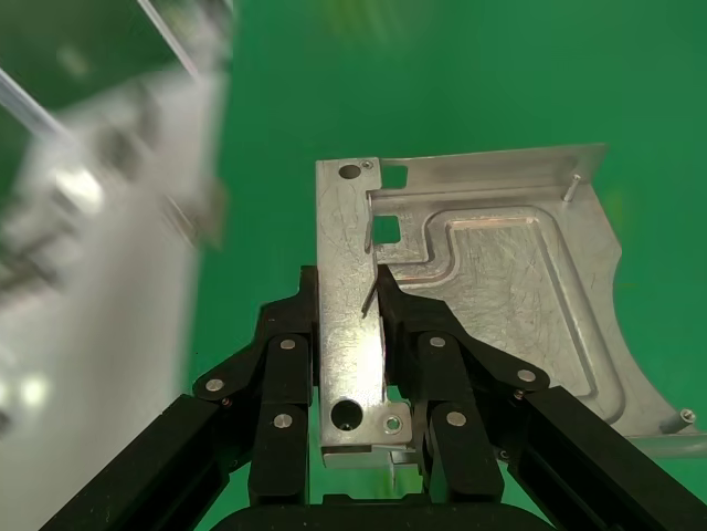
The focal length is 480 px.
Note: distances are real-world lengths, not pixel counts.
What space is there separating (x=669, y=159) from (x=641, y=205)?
0.130 ft

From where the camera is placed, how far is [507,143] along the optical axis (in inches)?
14.41

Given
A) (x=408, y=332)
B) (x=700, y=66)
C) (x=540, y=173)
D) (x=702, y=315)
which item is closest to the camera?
(x=408, y=332)

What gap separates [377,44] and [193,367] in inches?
13.29

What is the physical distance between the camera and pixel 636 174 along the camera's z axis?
0.327 meters

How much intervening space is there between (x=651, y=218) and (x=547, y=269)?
0.155 meters

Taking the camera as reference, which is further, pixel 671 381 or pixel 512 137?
pixel 512 137

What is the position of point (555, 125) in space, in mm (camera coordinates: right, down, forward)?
(145, -101, 362)

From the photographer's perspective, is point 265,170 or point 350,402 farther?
point 265,170

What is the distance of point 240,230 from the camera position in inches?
15.74

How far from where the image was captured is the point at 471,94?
0.399 m

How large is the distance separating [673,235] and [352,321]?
24.7 centimetres

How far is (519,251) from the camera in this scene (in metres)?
0.204

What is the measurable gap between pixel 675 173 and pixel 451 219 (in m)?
0.197

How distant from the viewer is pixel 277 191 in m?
0.407

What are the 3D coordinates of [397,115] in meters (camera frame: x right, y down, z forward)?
(0.036, -0.126, 0.410)

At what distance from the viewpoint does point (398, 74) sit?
17.04 inches

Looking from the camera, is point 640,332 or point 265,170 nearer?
point 640,332

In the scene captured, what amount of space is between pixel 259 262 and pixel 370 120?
156mm

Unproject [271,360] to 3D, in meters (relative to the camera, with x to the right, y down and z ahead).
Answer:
(-0.020, 0.023, 0.114)

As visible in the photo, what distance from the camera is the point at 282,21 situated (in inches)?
20.64

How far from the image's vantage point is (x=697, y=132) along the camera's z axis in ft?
1.083

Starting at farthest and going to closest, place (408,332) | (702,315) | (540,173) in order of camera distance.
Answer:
(702,315), (540,173), (408,332)
